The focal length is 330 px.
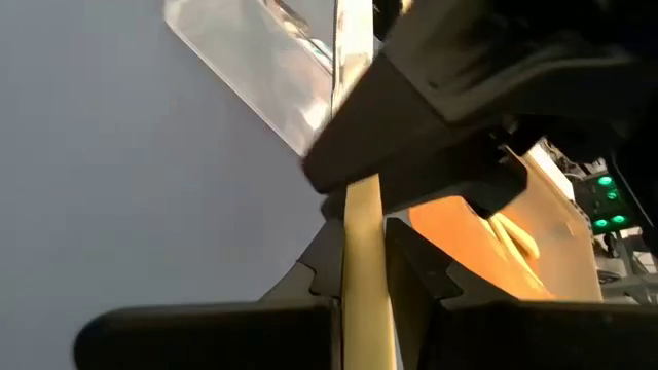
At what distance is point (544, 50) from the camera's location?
0.077 metres

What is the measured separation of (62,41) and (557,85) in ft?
0.863

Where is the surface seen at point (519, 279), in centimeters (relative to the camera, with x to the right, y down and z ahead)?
(18.4, 9.1, 31.8)

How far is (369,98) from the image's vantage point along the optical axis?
90 millimetres

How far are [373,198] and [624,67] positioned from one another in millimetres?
69

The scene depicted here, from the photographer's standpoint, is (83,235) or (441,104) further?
(83,235)

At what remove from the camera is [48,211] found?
6.74 inches

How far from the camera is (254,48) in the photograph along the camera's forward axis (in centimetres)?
24.7

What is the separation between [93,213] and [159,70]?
0.114 m

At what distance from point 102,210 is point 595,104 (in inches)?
8.67

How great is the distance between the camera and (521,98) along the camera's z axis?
0.257 ft

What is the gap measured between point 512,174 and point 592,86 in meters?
0.071

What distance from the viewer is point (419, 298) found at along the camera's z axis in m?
0.067

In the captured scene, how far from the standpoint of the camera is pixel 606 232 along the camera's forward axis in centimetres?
296.9

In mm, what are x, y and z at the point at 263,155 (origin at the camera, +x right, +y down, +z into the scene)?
(-51, -23, 267)

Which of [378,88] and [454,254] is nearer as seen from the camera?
[378,88]

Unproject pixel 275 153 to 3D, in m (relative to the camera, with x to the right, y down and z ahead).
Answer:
(-0.043, -0.025, 0.276)

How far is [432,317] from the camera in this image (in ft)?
0.203

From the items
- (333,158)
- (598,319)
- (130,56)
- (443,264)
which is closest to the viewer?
(598,319)

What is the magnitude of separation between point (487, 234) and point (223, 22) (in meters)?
0.281

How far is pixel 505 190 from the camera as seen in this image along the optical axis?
0.462 feet

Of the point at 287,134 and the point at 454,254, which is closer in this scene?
the point at 287,134

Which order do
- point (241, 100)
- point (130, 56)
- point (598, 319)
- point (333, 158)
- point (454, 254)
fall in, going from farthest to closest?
1. point (454, 254)
2. point (241, 100)
3. point (130, 56)
4. point (333, 158)
5. point (598, 319)
